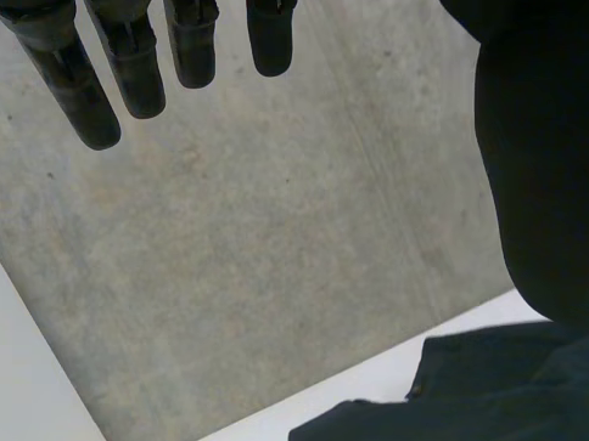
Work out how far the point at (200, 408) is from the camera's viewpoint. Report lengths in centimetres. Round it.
74 centimetres.

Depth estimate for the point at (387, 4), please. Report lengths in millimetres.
715 millimetres.

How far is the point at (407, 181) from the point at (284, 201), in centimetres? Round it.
19 centimetres.

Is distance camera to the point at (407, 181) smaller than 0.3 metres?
No.

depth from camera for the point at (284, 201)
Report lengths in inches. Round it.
29 inches.

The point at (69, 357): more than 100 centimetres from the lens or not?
No.

